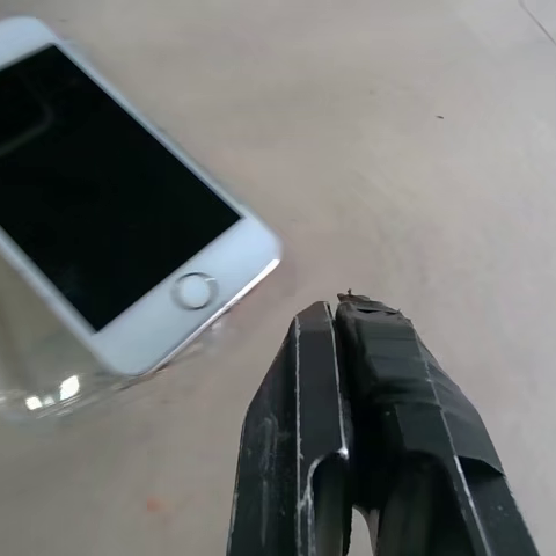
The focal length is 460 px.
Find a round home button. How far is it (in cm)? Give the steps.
Position in the image: (196, 289)
Edge pixels: (173, 291), (217, 291)
Size in the image = 217 - 173 = 44 px
True size ~ 1.1 cm
Distance from the camera = focal length * true size / size in the image = 460 * 1.1 / 44 = 11.5 cm
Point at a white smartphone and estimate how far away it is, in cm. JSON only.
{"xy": [154, 266], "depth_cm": 12.2}
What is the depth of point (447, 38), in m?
0.202
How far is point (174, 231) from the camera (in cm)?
12.7
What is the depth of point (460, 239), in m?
0.158
